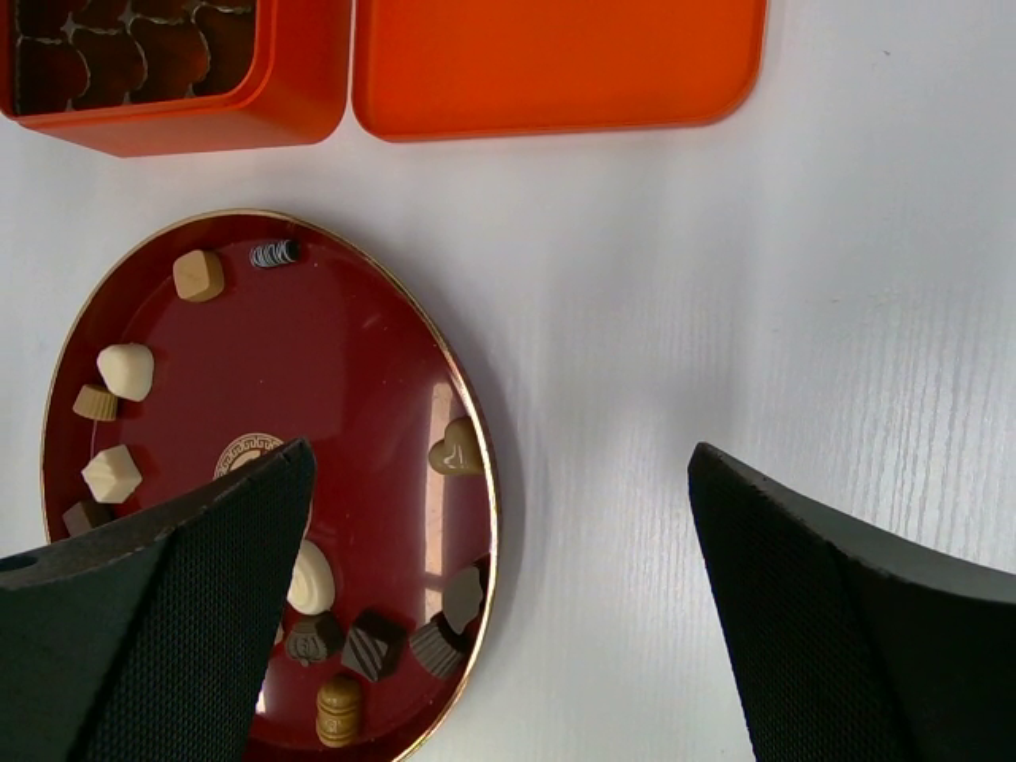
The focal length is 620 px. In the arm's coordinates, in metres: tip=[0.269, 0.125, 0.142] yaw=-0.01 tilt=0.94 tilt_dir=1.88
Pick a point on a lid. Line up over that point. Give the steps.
Lid: at (442, 67)
Spot straight below the gripper: (620, 422)
Offset right in the image ~ -0.084 m
Offset up in the image ~ 0.164 m
Image right, in the arm's axes = (cos(yaw), sin(yaw)) = (cos(-0.01), sin(-0.01)) = (1.000, -0.010)
Image up, in the arm's axes = (-sin(yaw), cos(yaw)) = (0.010, 1.000)
Move = offset right * image right + offset up * image up = -0.084 * (1.000, -0.010) + 0.164 * (0.010, 1.000) = (-0.082, 0.165) m
Goal = tip + move = (0.269, 0.125) + (-0.082, 0.165) = (0.187, 0.290) m
Distance to move = sqrt((-0.082)**2 + 0.165**2) = 0.184 m
Lined up before the move (within 0.02 m)? 0.184 >= 0.02, so no
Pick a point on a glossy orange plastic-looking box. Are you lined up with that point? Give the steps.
Glossy orange plastic-looking box: at (291, 96)
Spot straight below the gripper: (620, 422)
Offset right in the image ~ -0.144 m
Offset up in the image ~ 0.148 m
Image right, in the arm's axes = (cos(yaw), sin(yaw)) = (cos(-0.01), sin(-0.01)) = (1.000, -0.010)
Image up, in the arm's axes = (-sin(yaw), cos(yaw)) = (0.010, 1.000)
Move = offset right * image right + offset up * image up = -0.144 * (1.000, -0.010) + 0.148 * (0.010, 1.000) = (-0.143, 0.149) m
Goal = tip + move = (0.269, 0.125) + (-0.143, 0.149) = (0.126, 0.274) m
Distance to move = sqrt((-0.143)**2 + 0.149**2) = 0.207 m
Lined up (within 0.02 m)? 0.207 >= 0.02, so no
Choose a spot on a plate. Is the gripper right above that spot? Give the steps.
Plate: at (315, 348)
Spot straight below the gripper: (620, 422)
Offset right in the image ~ -0.159 m
Offset up in the image ~ 0.033 m
Image right, in the arm's axes = (cos(yaw), sin(yaw)) = (cos(-0.01), sin(-0.01)) = (1.000, -0.010)
Image up, in the arm's axes = (-sin(yaw), cos(yaw)) = (0.010, 1.000)
Move = offset right * image right + offset up * image up = -0.159 * (1.000, -0.010) + 0.033 * (0.010, 1.000) = (-0.159, 0.035) m
Goal = tip + move = (0.269, 0.125) + (-0.159, 0.035) = (0.110, 0.160) m
Distance to move = sqrt((-0.159)**2 + 0.035**2) = 0.163 m
Lined up (within 0.02 m)? 0.163 >= 0.02, so no
